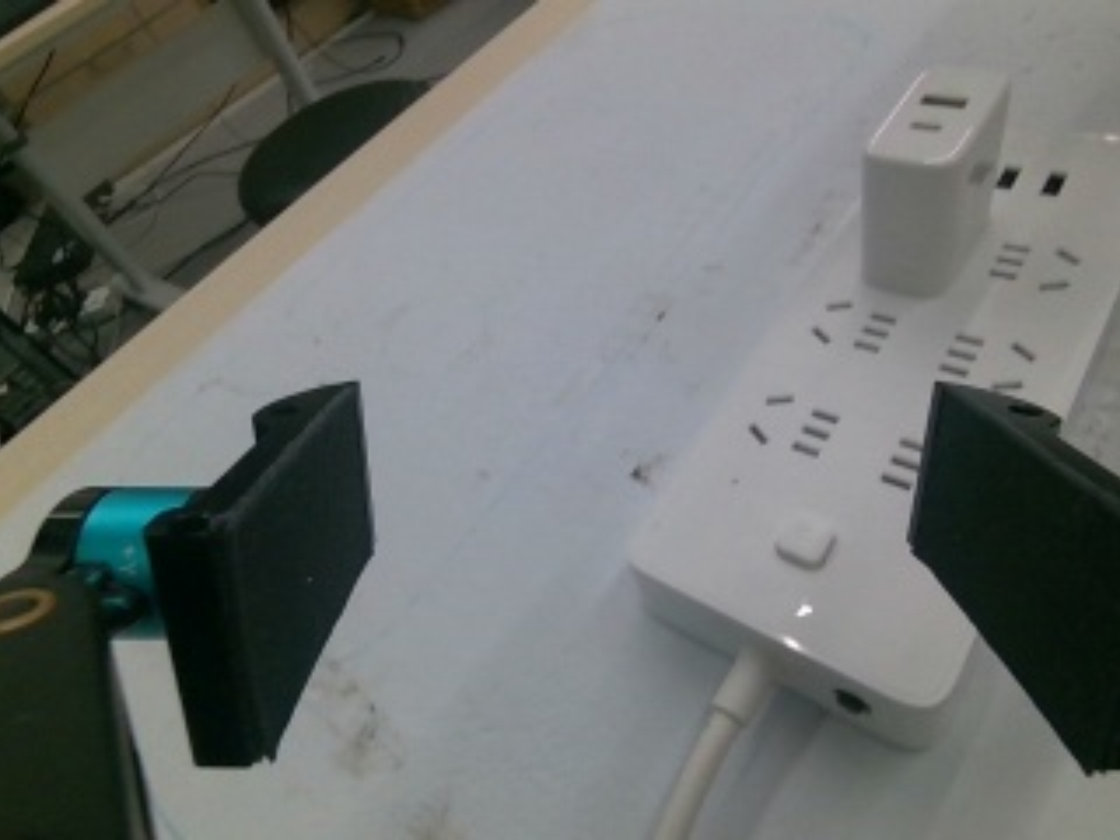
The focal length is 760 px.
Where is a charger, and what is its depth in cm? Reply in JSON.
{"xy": [936, 173], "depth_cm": 20.3}
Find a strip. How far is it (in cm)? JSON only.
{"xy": [897, 456], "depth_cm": 20.3}
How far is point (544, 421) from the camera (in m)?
0.285
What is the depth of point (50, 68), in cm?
144.9
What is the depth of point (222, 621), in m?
0.069
